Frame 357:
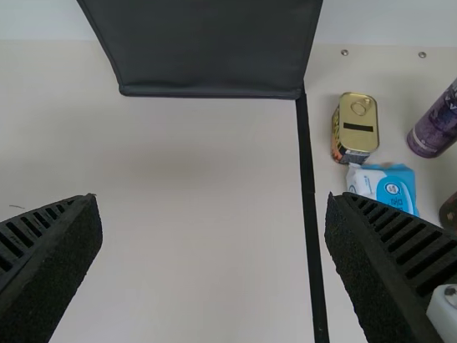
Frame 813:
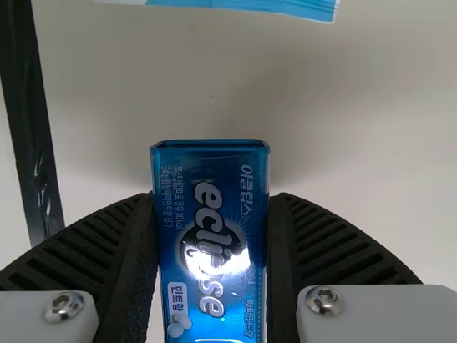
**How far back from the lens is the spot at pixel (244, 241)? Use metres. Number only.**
0.108

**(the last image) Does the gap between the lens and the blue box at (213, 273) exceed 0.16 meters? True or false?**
false

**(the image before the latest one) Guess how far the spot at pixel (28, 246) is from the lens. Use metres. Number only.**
0.086

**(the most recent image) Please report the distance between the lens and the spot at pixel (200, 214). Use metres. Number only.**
0.107

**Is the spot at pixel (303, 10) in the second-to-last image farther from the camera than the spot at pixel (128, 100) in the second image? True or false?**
true

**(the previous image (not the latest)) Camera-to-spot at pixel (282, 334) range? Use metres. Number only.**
0.388

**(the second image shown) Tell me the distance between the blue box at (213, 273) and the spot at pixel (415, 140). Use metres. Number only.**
0.116

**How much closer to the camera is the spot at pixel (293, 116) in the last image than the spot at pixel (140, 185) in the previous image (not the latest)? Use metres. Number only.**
0.326

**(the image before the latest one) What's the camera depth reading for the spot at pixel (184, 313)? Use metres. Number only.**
0.400

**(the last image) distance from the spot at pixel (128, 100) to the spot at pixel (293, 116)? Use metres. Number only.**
0.075

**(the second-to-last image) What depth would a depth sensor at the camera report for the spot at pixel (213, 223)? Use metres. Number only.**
0.451

